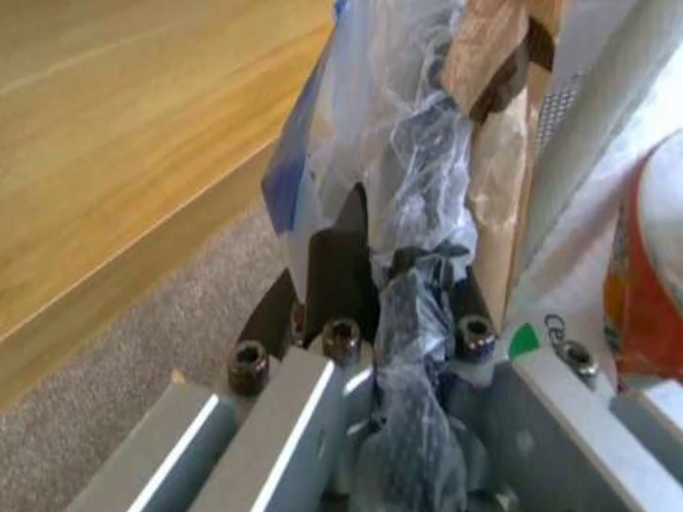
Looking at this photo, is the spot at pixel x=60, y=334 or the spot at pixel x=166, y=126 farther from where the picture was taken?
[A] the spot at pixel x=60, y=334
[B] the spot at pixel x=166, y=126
B

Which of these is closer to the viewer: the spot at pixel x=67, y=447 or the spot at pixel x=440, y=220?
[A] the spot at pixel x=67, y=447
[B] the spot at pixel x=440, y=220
B

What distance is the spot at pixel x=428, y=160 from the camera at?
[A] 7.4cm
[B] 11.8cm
B

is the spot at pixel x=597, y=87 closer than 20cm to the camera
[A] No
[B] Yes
B

